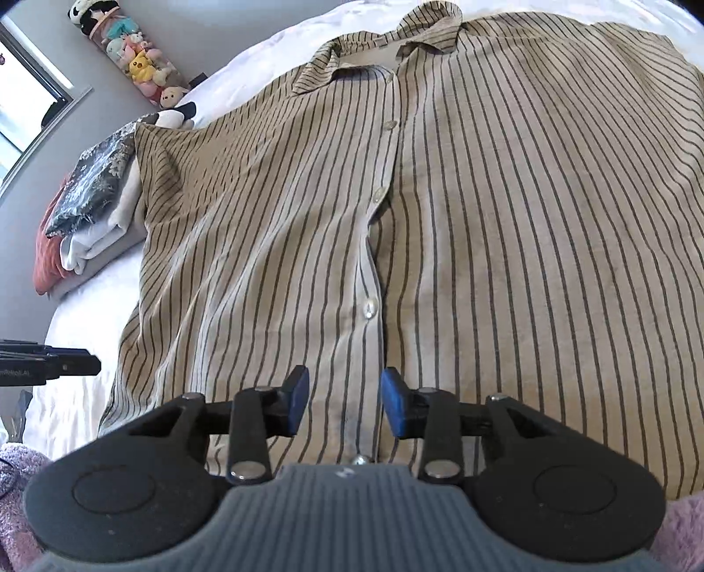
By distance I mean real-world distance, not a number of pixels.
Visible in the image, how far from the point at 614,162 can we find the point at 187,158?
1.965 feet

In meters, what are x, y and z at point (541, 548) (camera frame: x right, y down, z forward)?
(0.030, 0.038, 0.034)

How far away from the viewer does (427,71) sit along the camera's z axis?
0.324 meters

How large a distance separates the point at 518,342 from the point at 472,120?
8.21 inches

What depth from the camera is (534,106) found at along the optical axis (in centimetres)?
22.8

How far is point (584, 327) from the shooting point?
149 millimetres

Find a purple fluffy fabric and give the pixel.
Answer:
(18, 506)

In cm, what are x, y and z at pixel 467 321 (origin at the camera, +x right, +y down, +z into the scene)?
(7.0, 1.0, 18.6)

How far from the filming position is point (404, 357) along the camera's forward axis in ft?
0.636

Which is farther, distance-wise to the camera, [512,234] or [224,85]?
[224,85]

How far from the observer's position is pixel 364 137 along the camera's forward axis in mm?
310

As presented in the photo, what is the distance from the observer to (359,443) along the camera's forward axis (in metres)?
0.177

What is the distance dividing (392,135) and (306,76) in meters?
0.278

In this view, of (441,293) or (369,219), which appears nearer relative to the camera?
(441,293)

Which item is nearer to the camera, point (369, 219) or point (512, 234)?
point (512, 234)

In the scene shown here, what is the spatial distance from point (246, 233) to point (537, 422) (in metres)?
0.315

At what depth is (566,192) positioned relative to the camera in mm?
185

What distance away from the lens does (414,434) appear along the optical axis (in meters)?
0.094
